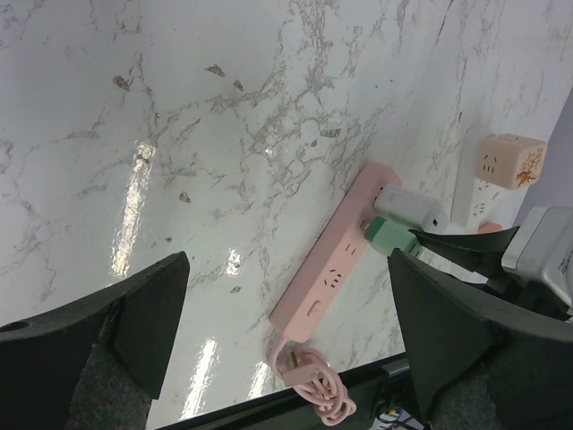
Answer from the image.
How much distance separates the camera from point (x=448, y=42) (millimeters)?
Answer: 395 mm
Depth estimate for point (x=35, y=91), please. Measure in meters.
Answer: 0.183 m
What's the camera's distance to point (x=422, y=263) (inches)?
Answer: 4.9 in
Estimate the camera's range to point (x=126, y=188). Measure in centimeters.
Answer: 22.9 cm
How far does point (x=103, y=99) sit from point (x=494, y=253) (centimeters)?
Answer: 27.4 cm
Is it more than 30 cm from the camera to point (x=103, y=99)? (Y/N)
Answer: N
